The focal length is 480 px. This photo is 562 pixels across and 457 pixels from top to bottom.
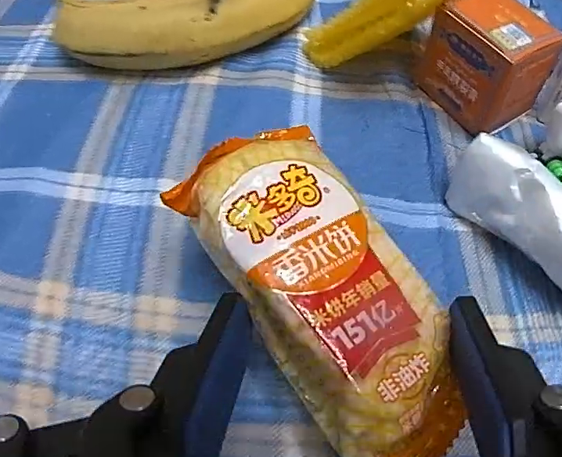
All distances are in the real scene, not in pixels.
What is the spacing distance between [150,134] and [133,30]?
0.047 meters

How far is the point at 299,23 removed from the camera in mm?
236

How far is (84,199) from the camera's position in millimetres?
174

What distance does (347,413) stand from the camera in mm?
102

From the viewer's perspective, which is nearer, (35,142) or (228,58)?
(35,142)

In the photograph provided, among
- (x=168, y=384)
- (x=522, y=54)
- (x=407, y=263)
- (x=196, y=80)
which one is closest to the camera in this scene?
(x=168, y=384)

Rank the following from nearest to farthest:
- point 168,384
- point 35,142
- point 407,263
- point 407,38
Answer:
point 168,384
point 407,263
point 35,142
point 407,38

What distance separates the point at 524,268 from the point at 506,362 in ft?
0.303

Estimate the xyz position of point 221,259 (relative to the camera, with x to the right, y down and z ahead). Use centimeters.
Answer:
(-1.5, 0.8, 11.9)

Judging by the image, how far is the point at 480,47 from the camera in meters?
0.168

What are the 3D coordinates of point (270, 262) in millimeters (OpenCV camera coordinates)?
(-2, 8, 110)

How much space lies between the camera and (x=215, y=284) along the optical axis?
6.25 inches

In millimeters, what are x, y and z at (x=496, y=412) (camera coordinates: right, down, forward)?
(36, 33, 74)

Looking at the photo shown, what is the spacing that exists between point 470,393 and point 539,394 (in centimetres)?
2.0

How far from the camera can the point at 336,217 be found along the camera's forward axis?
0.384 ft

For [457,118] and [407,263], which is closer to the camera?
[407,263]

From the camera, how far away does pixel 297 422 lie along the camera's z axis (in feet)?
0.442

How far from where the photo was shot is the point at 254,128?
0.645 feet

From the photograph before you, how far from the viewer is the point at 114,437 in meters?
0.072

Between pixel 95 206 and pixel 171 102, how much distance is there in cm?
6.0

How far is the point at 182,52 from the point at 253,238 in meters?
0.122

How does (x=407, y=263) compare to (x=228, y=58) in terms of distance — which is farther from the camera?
(x=228, y=58)

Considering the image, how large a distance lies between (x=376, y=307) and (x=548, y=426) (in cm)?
4.9
